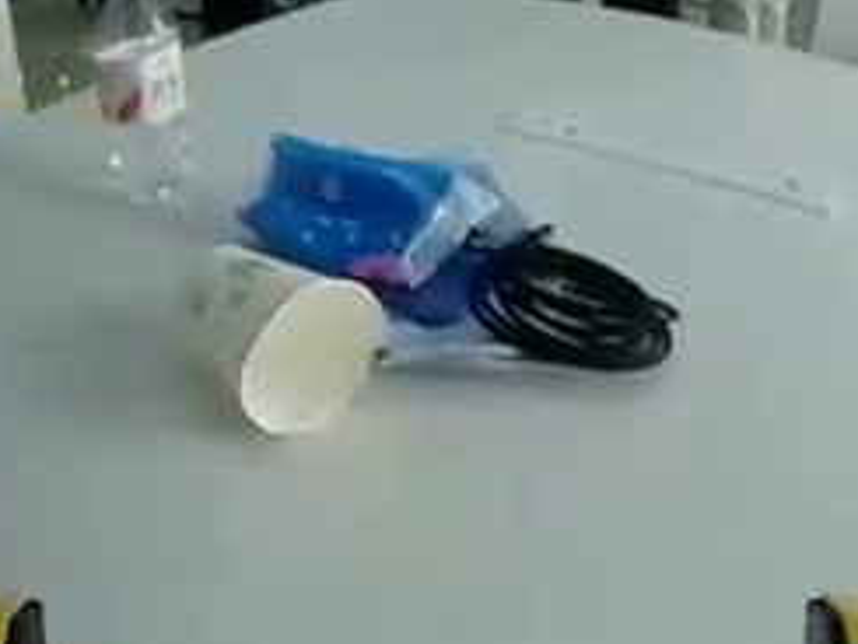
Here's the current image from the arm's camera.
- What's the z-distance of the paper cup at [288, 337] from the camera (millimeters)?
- 306 mm
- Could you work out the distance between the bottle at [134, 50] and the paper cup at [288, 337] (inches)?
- 10 in
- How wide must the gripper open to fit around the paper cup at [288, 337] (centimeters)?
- 9 cm
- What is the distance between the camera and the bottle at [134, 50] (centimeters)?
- 45 cm
